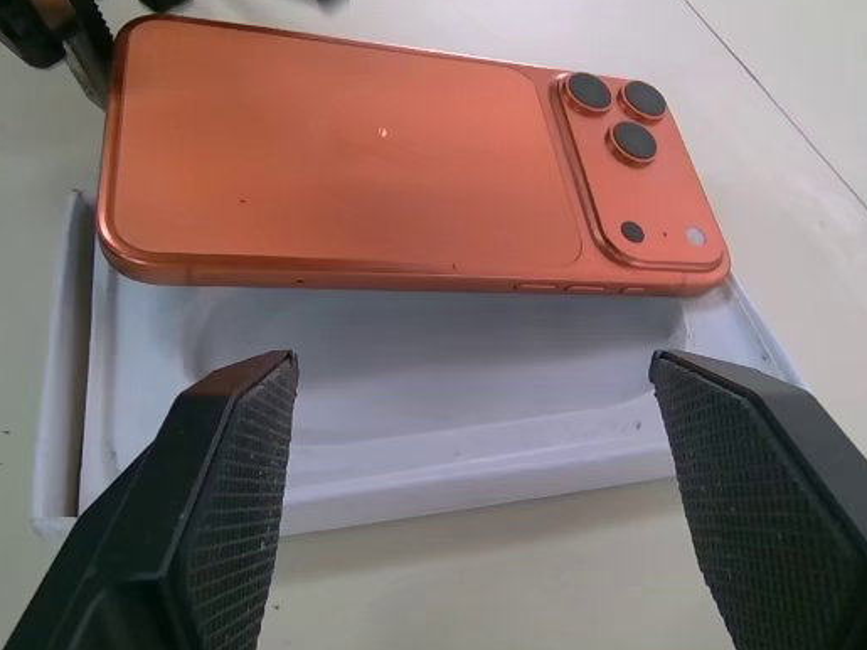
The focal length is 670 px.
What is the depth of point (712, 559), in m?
0.082
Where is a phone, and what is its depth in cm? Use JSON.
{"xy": [278, 202], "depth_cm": 15.1}
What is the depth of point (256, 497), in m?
0.079
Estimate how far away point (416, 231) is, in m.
0.159
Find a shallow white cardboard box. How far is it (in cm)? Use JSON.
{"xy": [539, 408], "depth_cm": 17.9}
